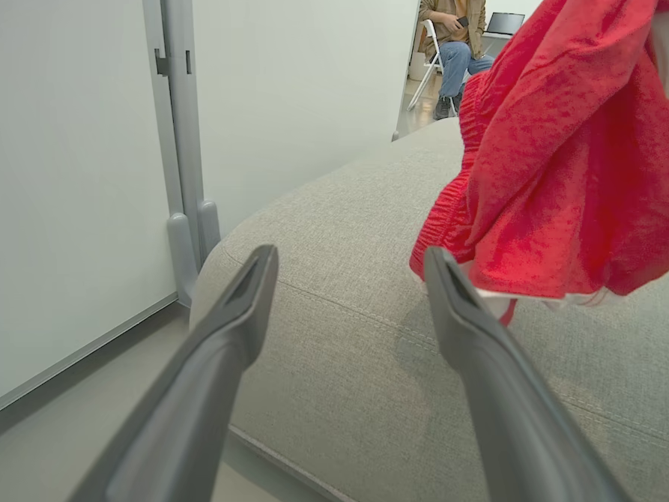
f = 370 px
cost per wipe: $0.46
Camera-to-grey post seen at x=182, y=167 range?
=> It's about 63.0 cm away.
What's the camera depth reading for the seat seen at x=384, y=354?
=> Roughly 31.3 cm from the viewpoint.
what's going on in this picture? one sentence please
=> a two-fingered gripper is in front of a grey upholstered surface with some red fabric over it, with white panels to the left and a seated person in the background.
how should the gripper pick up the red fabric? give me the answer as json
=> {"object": "red fabric", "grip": "pinch a fold between the two fingers", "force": "gentle but firm", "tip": "lift slowly so it doesn't slip or snag"}
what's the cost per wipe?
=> it's $0.46 per wipe.
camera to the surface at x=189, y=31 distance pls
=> 54.1 cm or so.
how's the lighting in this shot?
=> bright and fairly even
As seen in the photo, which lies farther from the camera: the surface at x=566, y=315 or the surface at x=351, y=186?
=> The more distant is the surface at x=351, y=186.
